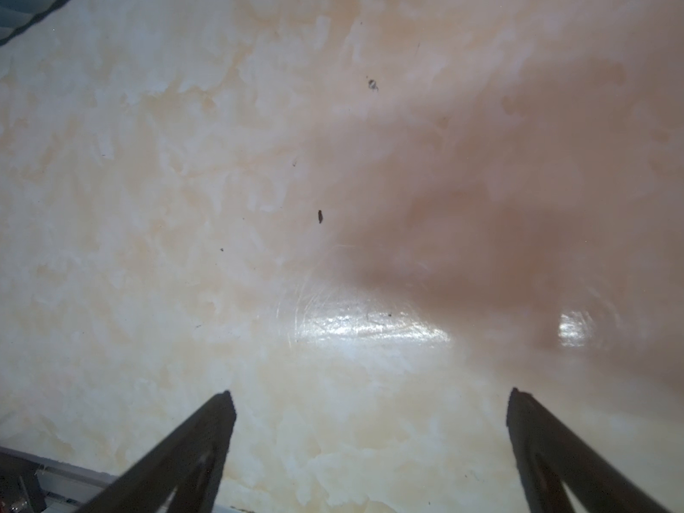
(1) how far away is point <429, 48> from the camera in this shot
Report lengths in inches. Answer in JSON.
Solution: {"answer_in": 4}
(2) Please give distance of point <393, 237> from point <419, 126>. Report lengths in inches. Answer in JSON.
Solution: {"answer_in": 2}
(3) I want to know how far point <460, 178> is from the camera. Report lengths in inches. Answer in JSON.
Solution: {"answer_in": 4}
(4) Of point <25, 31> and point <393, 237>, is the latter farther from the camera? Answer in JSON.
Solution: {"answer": false}
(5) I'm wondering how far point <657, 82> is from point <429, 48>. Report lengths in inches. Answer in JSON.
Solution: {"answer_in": 3}
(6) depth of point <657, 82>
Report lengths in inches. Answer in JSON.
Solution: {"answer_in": 3}
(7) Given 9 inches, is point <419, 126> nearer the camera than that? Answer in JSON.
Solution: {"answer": true}
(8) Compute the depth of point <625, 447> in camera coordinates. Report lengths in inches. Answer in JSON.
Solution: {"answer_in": 4}
